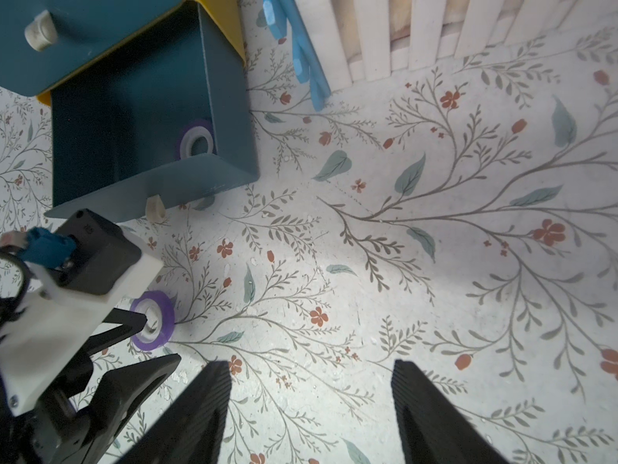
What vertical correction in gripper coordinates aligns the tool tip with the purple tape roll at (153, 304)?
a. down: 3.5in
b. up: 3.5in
a.
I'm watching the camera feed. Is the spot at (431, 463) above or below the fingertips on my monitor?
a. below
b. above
a.
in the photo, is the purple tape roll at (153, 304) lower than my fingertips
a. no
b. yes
a.
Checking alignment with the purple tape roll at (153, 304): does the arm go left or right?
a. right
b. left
b.
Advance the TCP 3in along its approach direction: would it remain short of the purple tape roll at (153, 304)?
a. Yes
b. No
a.
